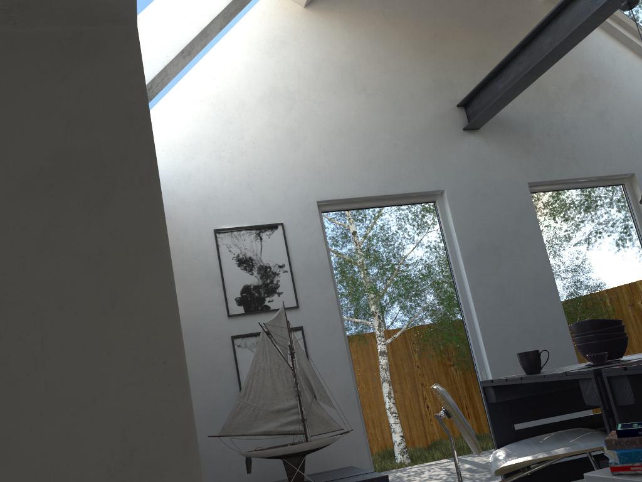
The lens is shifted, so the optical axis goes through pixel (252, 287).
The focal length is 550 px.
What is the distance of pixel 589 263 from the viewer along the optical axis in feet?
13.6

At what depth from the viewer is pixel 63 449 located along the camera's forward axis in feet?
4.81

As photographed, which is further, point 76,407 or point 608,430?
point 608,430

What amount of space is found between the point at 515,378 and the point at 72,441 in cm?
206

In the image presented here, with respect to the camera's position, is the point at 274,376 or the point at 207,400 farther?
the point at 207,400

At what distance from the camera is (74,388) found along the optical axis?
150 cm

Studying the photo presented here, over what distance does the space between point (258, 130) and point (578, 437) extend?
103 inches

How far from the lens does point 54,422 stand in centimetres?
148

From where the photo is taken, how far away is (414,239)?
3.94 metres

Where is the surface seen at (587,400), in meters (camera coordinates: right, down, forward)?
(1.33, 0.45, 2.19)

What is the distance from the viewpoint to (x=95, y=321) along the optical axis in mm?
1556

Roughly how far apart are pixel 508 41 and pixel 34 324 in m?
4.42

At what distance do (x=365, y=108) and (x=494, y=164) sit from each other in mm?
1063

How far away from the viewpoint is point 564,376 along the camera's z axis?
7.50 feet

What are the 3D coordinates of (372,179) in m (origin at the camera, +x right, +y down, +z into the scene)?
(0.85, -0.77, 3.87)

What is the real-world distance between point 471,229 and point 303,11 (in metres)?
2.02

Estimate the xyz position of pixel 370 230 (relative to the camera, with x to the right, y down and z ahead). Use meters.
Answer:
(0.84, -0.40, 3.89)

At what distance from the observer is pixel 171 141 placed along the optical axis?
144 inches

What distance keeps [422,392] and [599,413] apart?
103cm

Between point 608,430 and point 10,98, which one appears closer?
point 10,98

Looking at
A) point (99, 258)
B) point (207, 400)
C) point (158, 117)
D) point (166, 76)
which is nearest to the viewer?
point (99, 258)

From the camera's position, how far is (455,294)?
12.8 feet

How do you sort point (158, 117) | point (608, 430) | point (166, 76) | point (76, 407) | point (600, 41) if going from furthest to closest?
point (600, 41)
point (158, 117)
point (166, 76)
point (608, 430)
point (76, 407)
